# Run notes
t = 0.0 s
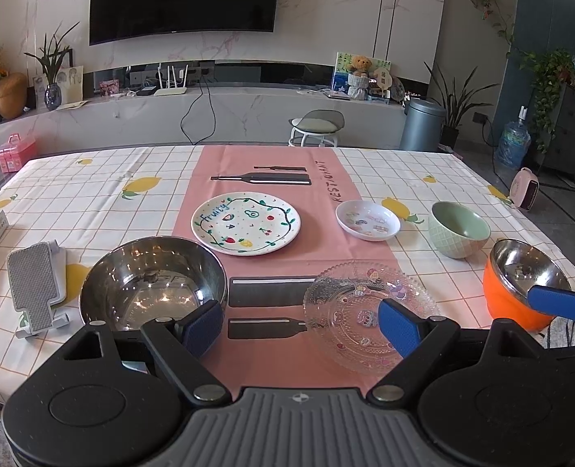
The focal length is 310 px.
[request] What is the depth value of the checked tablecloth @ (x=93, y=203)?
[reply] 17 in.
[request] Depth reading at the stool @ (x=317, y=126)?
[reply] 61 in.
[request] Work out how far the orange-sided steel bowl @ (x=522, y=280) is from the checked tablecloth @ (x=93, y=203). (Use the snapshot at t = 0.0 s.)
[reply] 26 in.
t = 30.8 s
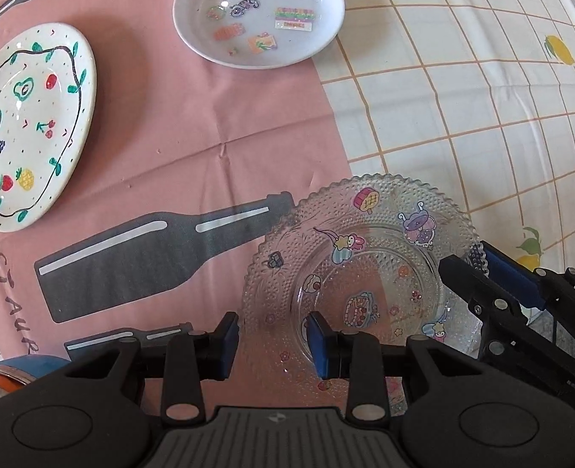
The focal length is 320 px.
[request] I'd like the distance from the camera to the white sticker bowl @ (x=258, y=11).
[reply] 6 in.
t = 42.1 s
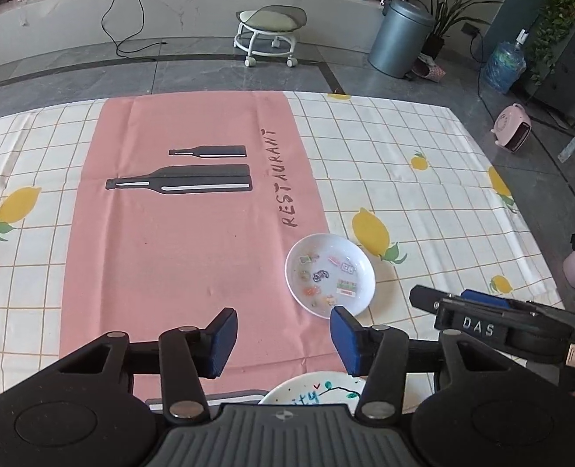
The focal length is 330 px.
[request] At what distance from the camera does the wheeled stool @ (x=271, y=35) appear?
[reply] 51 in.
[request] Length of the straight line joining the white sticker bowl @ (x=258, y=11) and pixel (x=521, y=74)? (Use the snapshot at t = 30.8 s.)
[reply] 8 in.
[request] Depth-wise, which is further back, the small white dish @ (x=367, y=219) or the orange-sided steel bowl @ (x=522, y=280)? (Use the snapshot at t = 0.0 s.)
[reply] The small white dish.
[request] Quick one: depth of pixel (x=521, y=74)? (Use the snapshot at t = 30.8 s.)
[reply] 7 in.
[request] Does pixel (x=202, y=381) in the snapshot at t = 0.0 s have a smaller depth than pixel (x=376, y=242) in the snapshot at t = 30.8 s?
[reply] Yes.
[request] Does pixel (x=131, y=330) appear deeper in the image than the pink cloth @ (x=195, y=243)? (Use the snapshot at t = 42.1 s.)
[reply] No.
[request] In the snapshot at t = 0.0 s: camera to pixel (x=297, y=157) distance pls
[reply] 25 in.
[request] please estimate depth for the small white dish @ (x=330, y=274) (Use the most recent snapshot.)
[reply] 14 in.
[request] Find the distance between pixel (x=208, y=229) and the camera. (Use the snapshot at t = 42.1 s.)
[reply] 14 in.
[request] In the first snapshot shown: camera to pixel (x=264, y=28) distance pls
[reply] 61 in.
